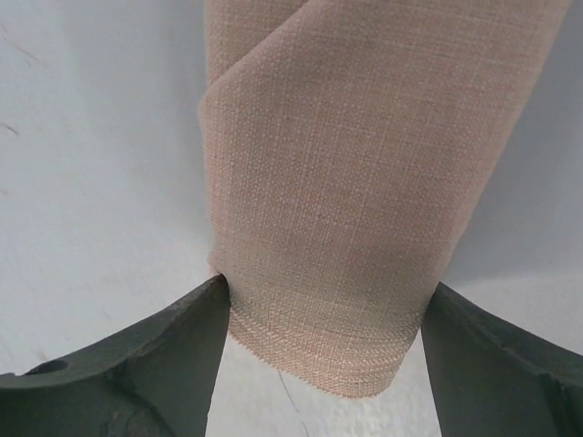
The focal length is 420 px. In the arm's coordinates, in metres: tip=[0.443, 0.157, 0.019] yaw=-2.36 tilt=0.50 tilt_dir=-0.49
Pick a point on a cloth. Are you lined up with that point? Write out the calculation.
Cloth: pixel (368, 92)
Where the gripper would land: (322, 283)
Gap right in the picture ≈ 0.015 m
Gap up in the picture ≈ 0.066 m
Picture right, in the arm's axes = (cos(yaw), sin(yaw)) = (cos(-2.36), sin(-2.36)) = (-0.710, -0.704)
Picture up, in the arm's axes = (-sin(yaw), cos(yaw)) = (0.704, -0.710)
Move = gap right × picture right + gap up × picture up = 0.015 × (-0.710, -0.704) + 0.066 × (0.704, -0.710) = (0.036, -0.057) m
Goal = tip + move = (0.443, 0.157) + (0.036, -0.057) = (0.479, 0.100) m
Distance to move = √(0.036² + (-0.057)²) = 0.067 m
Lined up (within 0.02 m)? 0.067 ≥ 0.02, so no
